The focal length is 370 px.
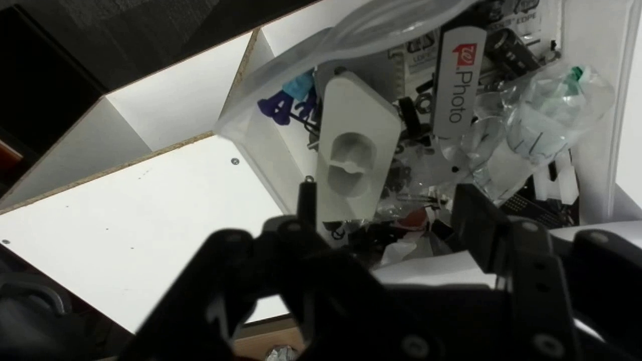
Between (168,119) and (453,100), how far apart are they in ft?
1.90

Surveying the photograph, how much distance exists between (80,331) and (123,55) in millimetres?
818

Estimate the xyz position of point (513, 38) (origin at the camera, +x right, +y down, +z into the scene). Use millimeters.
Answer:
(80, -60, 153)

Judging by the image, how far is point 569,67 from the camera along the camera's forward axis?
150 mm

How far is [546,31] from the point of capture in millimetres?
159

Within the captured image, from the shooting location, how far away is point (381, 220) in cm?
21.7

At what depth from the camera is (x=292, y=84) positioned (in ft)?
0.54

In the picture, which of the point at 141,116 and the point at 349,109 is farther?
the point at 141,116

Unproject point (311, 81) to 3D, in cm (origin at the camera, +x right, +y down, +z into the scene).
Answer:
(-0.5, -4.5, 16.5)

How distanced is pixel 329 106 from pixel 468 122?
0.06m

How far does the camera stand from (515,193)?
198 millimetres

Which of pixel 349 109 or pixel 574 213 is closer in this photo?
pixel 349 109

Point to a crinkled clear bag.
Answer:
[545,125]

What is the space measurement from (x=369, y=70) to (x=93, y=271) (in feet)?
1.47

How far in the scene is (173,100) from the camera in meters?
0.61

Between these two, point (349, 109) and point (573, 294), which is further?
point (349, 109)

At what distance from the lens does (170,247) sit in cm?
42.3

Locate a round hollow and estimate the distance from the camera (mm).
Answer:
[354, 151], 184 mm

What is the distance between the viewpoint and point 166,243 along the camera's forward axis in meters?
0.42
